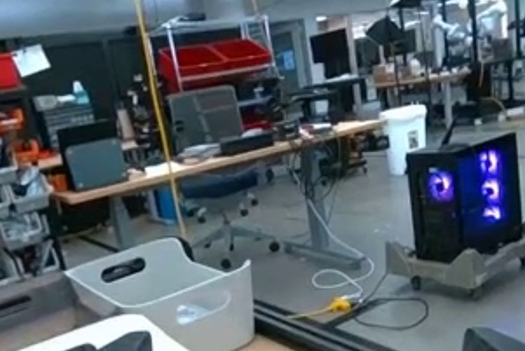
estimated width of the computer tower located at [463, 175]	0.52 metres
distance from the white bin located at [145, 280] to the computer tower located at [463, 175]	2.11 metres
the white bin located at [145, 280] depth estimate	0.69 metres
